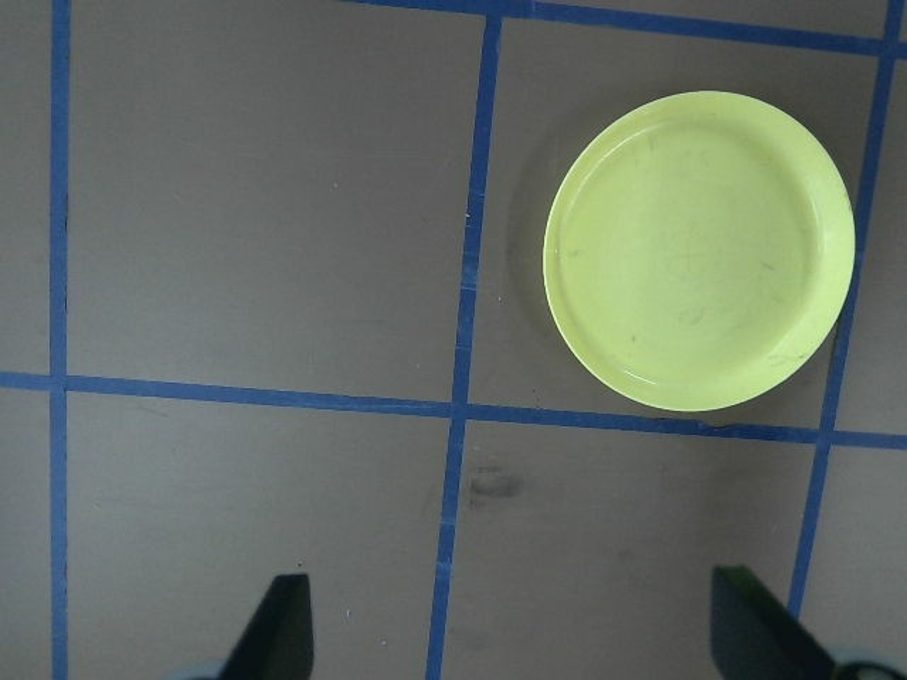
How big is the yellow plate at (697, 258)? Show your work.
Real span ≈ 18.5 cm
Edges: (698, 92), (698, 410)
Span in pixels = 410 - 92 = 318 px
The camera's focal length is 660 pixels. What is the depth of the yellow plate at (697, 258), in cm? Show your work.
Depth = focal length × real span / span in pixels = 660 × 18.5 / 318 = 38.4 cm
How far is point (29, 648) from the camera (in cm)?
42.1
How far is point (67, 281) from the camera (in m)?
0.385
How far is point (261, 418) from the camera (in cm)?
40.3
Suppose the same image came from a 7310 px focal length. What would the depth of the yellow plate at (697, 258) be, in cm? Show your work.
Depth = focal length × real span / span in pixels = 7310 × 18.5 / 318 = 425.3 cm
